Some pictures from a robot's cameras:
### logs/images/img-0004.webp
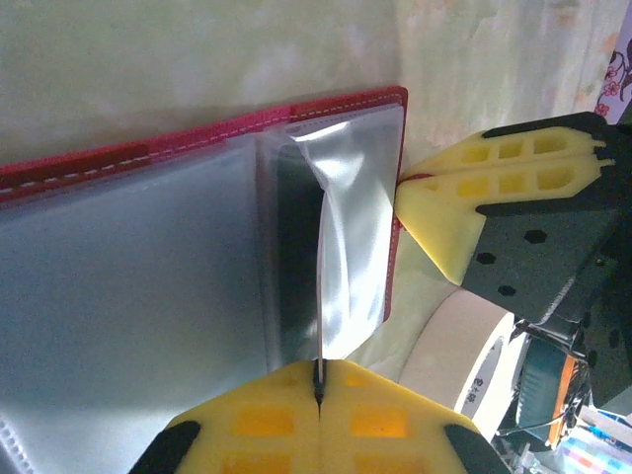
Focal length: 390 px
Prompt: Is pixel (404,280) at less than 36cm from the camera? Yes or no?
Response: Yes.

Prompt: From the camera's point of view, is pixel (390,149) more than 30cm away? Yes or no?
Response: No.

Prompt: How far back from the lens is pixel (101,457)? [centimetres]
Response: Looks like 9.1cm.

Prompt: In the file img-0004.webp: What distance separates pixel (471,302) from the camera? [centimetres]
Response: That's 25.7cm.

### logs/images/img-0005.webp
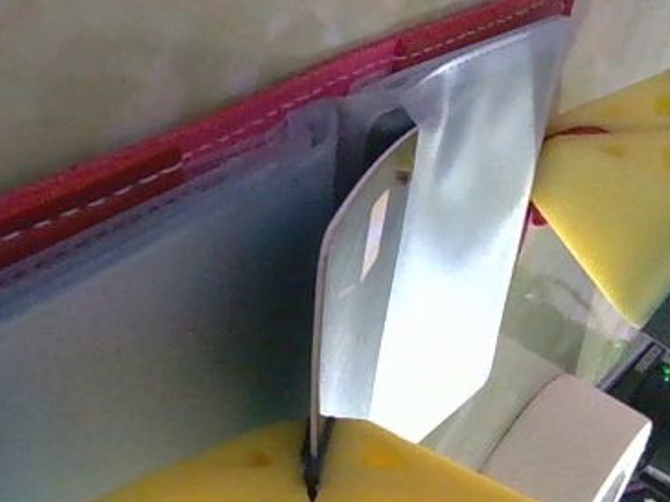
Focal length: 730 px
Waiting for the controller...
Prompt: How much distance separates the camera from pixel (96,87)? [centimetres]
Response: Maybe 7.0cm.

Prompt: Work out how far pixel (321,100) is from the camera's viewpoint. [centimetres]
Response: Estimated at 9.6cm.

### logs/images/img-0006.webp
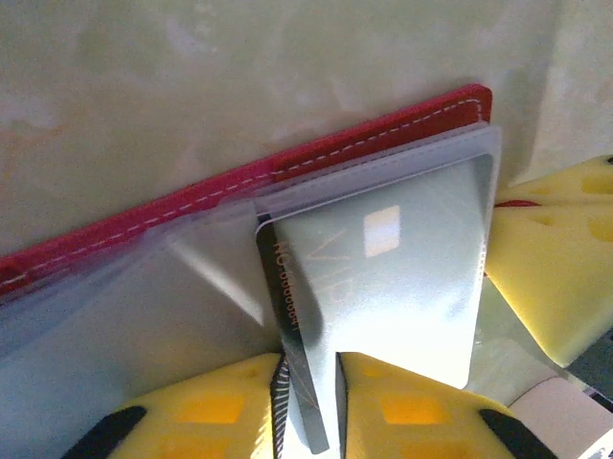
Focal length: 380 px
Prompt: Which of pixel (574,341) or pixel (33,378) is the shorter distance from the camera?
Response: Should be pixel (33,378).

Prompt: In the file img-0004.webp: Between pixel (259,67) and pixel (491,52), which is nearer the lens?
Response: That would be pixel (259,67).

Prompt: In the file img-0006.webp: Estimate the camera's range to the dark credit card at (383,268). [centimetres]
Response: Estimated at 8.4cm.

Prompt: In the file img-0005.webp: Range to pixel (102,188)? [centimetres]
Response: The camera is 7.6cm from pixel (102,188).

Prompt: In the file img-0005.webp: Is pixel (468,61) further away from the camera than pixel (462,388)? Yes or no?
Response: No.

